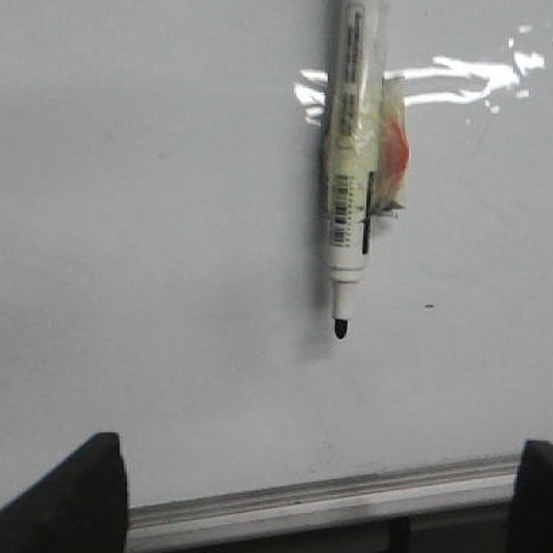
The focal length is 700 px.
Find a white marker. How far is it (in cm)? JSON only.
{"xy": [357, 86], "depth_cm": 22.3}
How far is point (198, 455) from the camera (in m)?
0.27
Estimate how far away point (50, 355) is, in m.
0.26
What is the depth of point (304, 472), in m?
0.28
